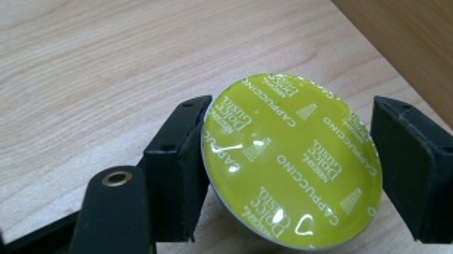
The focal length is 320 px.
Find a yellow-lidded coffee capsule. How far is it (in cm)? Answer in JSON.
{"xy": [289, 154], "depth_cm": 7.4}
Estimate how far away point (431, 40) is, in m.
0.130
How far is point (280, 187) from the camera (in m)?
0.069
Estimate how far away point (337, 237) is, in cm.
6.7
